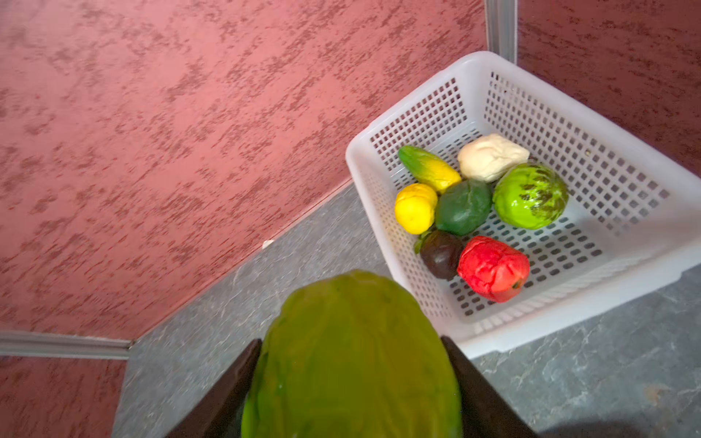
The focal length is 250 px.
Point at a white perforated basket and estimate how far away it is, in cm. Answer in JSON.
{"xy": [621, 244], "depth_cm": 27.4}
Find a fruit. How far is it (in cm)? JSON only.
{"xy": [531, 196], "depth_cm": 28.3}
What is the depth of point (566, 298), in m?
0.214
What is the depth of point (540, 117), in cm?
32.3
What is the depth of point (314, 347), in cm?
7.2
